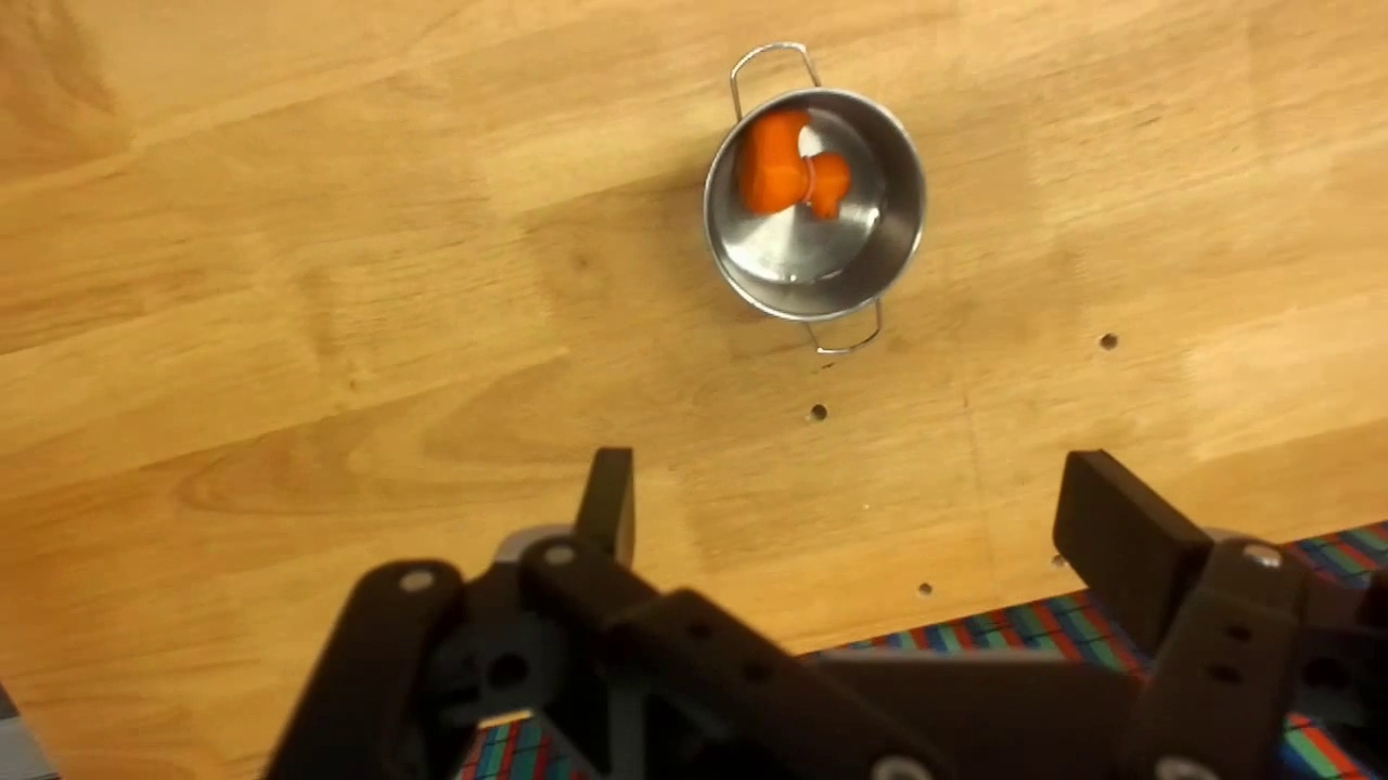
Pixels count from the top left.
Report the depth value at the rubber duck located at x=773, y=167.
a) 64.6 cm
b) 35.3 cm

b)

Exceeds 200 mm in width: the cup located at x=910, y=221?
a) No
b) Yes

a)

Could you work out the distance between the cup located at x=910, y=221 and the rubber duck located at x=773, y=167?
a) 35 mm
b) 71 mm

b)

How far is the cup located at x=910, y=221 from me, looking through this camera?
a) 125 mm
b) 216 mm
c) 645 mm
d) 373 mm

d)

